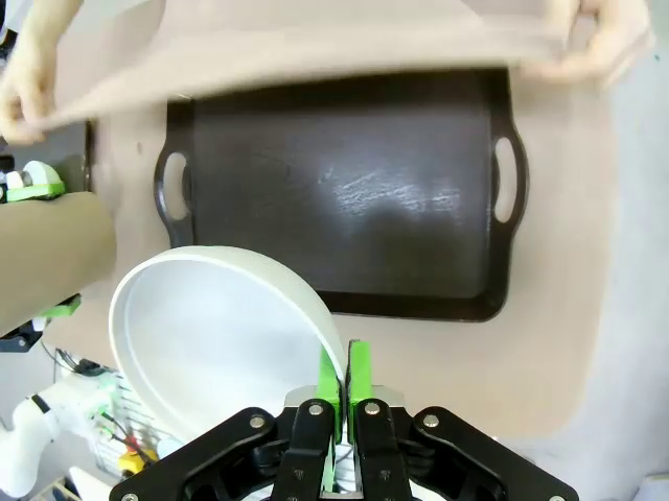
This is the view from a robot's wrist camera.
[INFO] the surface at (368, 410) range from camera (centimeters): 10.7
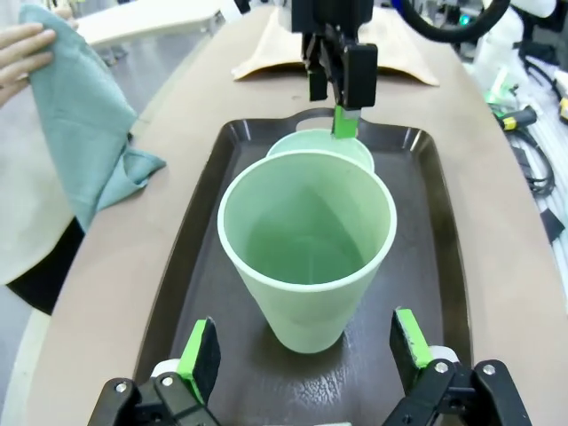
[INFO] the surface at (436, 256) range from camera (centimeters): 31.1
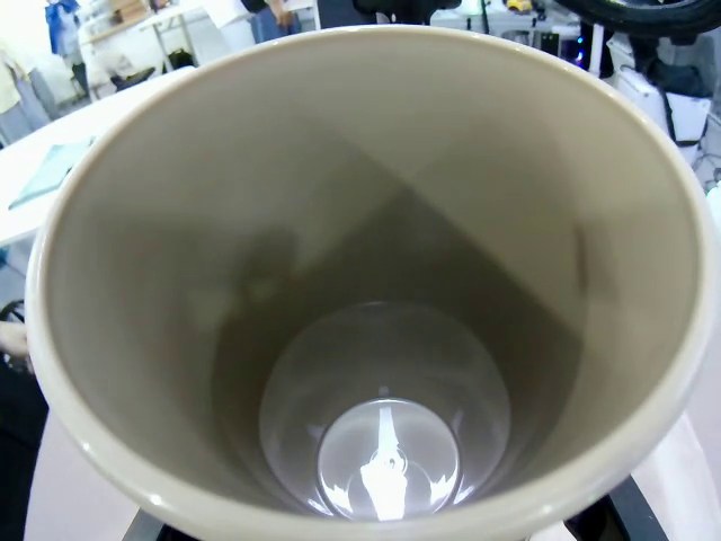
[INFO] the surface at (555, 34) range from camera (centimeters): 140.6
